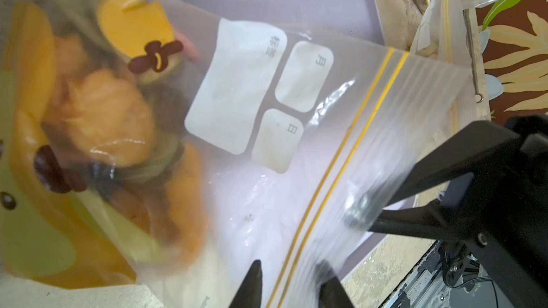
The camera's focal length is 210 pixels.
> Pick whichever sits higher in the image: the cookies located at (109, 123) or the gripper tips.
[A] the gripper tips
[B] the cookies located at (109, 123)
[B] the cookies located at (109, 123)
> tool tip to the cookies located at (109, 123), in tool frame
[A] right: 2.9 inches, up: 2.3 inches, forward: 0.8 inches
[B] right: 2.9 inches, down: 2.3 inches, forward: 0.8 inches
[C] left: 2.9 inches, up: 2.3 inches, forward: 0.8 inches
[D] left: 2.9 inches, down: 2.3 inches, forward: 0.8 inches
[C] left: 2.9 inches, up: 2.3 inches, forward: 0.8 inches
